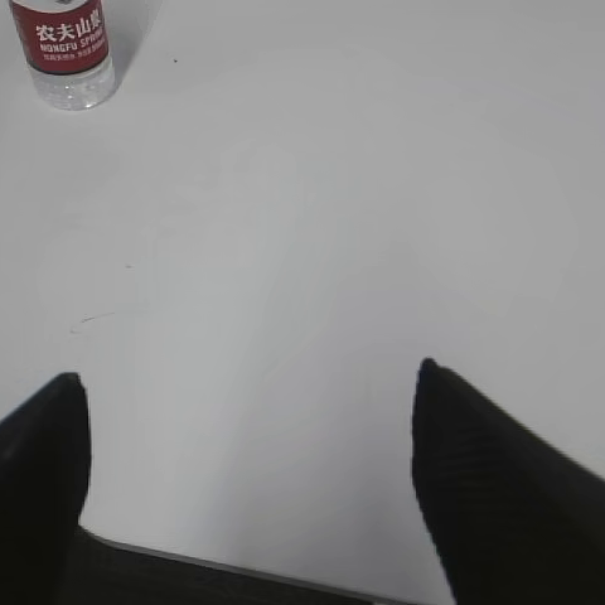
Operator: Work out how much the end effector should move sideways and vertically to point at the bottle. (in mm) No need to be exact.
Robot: left 128 millimeters / up 38 millimeters
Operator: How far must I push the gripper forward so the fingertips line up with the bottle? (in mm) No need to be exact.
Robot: 389 millimeters
